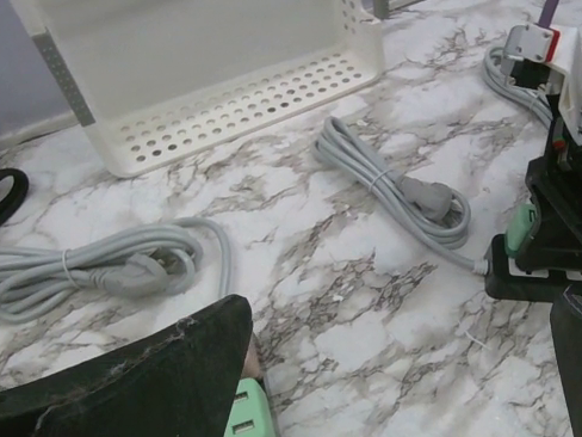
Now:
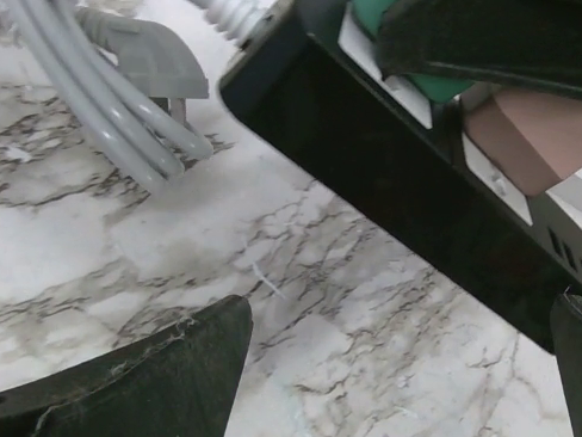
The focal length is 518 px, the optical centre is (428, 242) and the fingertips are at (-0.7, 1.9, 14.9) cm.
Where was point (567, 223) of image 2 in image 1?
out of view
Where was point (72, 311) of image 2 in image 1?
[377, 372]
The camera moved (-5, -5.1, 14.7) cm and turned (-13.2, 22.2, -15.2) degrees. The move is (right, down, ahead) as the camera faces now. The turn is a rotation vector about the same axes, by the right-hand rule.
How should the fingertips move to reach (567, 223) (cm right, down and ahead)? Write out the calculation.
Match in image 1: out of view, so can't triangulate
Depth by eye: about 20.3 cm
Right of the camera = (x - centre x) * depth / focal length = (567 - 428) * 20.3 / 518 = 5.4 cm
Down from the camera = (y - centre y) * depth / focal length = (223 - 242) * 20.3 / 518 = -0.7 cm
From the fingertips = (right, down, depth) - fingertips = (5.4, -0.7, 20.3) - (-0.7, 1.9, 14.9) = (6.1, -2.6, 5.4) cm
Would the fingertips close on that exact spot? no
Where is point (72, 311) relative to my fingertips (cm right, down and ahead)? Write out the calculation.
Match in image 1: (377, 372)
Lens distortion: small
With the camera's turn undone = (377, 372) rotated by (13.2, -22.2, 15.2) degrees = (140, 210)
Parallax in y = 210 - 311 = -101 px
Pixels from centre = 210 - 242 = -32 px
Depth = (focal length * move down - pixels from centre * move ahead) / parallax = (518 * (-5.1) - (-32) * 14.7) / (-101) = (-2641.8 - (-470.4)) / (-101) = -2171.4 / (-101) = 21.5 cm
Right of the camera: about -15.0 cm
Down from the camera: about 2.9 cm
From the fingertips = (right, down, depth) - fingertips = (-15.0, 2.9, 21.5) - (-0.7, 1.9, 14.9) = (-14.3, 1.0, 6.6) cm
Would the fingertips close on that exact spot? no
